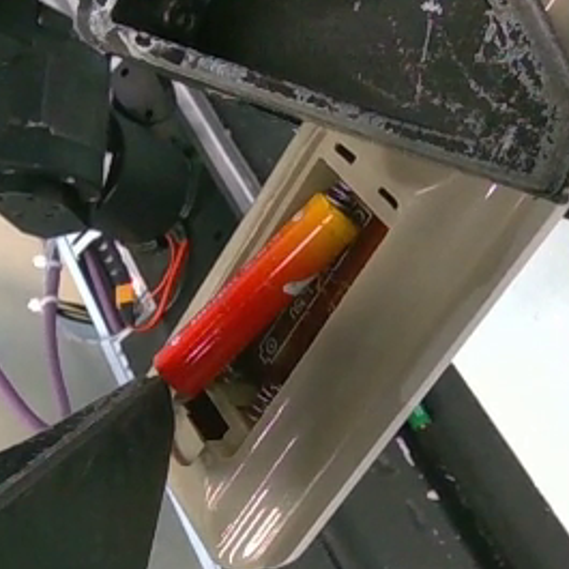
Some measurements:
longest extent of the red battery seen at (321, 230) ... 4 cm
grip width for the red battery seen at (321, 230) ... 1 cm
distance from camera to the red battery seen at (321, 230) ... 14 cm
